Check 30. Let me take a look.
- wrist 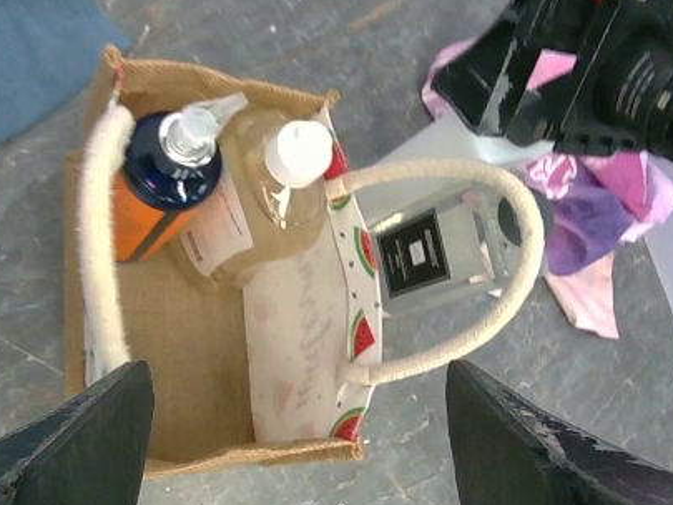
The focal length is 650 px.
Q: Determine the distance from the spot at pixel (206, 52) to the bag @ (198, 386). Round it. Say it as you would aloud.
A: twenty-seven centimetres
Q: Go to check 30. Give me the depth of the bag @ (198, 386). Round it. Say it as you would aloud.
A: forty-five centimetres
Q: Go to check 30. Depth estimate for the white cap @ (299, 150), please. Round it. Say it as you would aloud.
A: thirty-three centimetres
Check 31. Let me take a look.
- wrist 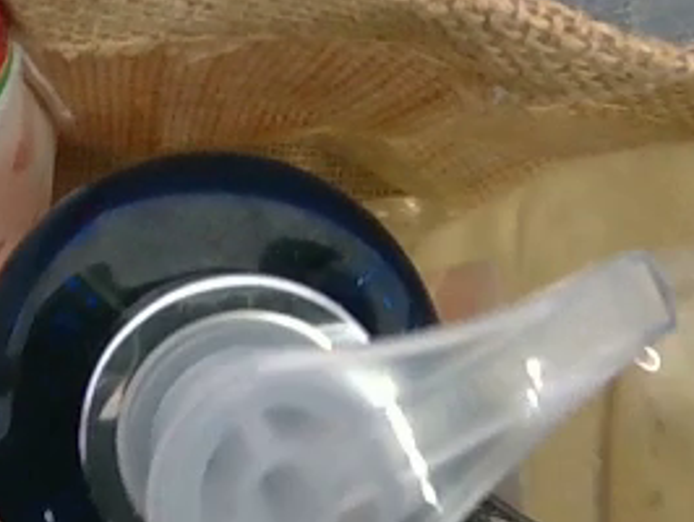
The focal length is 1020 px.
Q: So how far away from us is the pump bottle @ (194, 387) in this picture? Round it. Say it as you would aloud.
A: eight centimetres
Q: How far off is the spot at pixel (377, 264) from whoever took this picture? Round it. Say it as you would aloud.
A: eleven centimetres
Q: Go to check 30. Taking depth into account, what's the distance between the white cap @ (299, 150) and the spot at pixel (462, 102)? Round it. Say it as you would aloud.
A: twelve centimetres
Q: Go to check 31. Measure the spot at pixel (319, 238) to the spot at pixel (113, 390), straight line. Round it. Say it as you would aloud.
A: three centimetres
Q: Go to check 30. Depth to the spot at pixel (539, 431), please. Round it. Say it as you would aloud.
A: ten centimetres
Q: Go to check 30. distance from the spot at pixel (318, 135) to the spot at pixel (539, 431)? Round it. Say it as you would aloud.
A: twenty-five centimetres
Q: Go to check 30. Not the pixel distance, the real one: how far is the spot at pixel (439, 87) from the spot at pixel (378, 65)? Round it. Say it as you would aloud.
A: twenty-two centimetres
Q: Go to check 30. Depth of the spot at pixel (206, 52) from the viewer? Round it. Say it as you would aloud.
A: fifty-three centimetres
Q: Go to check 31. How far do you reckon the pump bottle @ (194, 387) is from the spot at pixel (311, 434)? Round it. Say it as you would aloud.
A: one centimetre
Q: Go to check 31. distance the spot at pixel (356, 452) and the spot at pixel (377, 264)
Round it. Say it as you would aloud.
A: five centimetres
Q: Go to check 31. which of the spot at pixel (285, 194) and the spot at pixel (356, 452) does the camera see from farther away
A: the spot at pixel (285, 194)
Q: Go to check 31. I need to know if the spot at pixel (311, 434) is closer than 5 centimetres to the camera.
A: no
